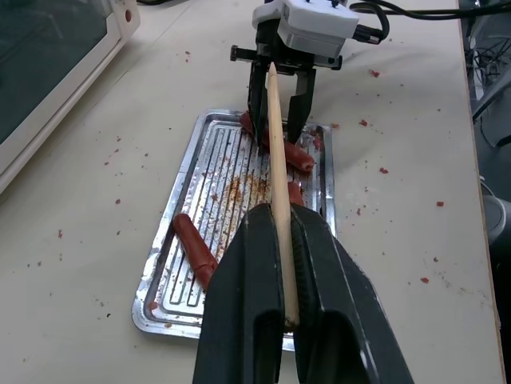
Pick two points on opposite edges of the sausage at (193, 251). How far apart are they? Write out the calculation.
True size ~ 1.6 cm
Opposite edges: (186, 255), (206, 245)
Size in the image = sqrt((206 - 186)**2 + (255 - 245)**2) = 22 px
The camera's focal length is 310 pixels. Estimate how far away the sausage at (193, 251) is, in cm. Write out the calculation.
Distance from the camera = focal length * true size / size in the image = 310 * 1.6 / 22 = 22.5 cm
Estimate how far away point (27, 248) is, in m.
0.25
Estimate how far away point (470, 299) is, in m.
0.23
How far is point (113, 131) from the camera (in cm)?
33.2
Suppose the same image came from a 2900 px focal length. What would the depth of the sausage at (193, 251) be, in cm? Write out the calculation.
Distance from the camera = focal length * true size / size in the image = 2900 * 1.6 / 22 = 210.9 cm
